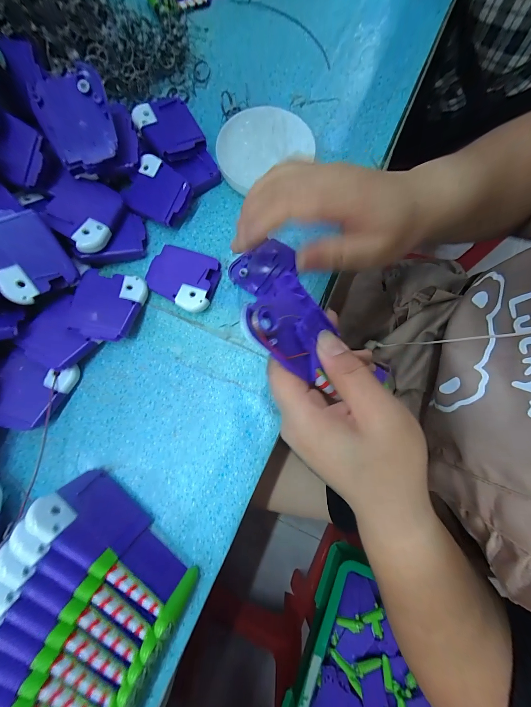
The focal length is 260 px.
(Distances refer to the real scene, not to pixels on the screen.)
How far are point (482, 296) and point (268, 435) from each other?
0.715 ft

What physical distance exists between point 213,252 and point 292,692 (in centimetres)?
70.3

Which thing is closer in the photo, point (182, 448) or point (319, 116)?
point (182, 448)

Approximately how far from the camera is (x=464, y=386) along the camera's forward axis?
0.205m

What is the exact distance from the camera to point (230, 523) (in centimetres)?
20.0

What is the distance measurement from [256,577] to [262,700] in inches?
15.75

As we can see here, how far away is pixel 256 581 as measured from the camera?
81.6 cm

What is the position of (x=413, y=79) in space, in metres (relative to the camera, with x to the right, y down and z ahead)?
(0.161, -0.299, 0.301)

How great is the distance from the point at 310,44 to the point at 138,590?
0.536m

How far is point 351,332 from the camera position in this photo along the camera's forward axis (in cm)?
37.4

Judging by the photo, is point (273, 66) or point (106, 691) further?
point (273, 66)

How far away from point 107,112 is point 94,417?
0.252 meters

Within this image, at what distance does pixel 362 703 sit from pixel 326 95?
80.9cm

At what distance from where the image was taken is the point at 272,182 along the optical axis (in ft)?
0.574

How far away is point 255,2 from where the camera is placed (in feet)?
1.042

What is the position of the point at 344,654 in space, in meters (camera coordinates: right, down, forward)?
(0.122, 0.478, 0.387)

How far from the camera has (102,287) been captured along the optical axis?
0.220m

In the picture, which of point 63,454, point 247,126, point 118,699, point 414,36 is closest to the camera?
point 118,699

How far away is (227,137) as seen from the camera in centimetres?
24.4

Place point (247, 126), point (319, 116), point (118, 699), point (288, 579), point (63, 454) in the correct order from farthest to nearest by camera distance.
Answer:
1. point (288, 579)
2. point (319, 116)
3. point (247, 126)
4. point (63, 454)
5. point (118, 699)

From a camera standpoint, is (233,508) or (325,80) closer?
(233,508)

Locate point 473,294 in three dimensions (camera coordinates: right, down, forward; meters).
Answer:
(0.185, -0.051, 0.238)

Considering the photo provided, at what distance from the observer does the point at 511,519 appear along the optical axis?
15.5 centimetres
